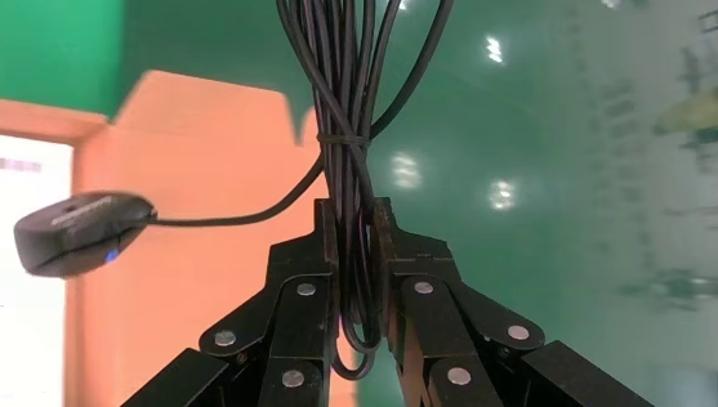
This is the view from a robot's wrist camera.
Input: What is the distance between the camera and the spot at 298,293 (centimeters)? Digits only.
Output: 11
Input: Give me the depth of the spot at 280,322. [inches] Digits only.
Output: 4
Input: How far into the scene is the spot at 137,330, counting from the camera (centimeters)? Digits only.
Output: 40
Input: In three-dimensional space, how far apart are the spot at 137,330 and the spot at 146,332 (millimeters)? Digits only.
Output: 7
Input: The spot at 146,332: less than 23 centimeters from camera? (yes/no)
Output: No
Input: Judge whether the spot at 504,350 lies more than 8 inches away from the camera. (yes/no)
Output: No
